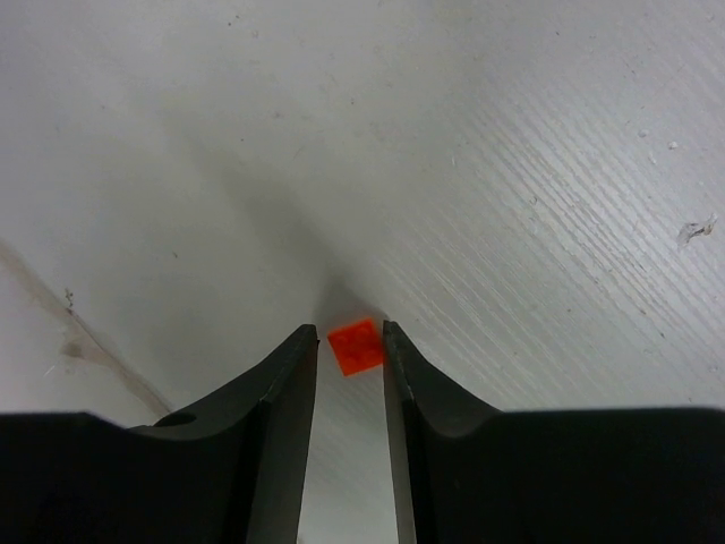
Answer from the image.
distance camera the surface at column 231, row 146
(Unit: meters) 0.147 meters
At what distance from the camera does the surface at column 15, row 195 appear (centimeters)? 15.8 centimeters
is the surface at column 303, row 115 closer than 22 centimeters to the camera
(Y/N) Y
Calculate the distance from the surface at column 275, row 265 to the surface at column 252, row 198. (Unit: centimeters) 2.4 centimeters
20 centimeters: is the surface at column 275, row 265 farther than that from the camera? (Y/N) N
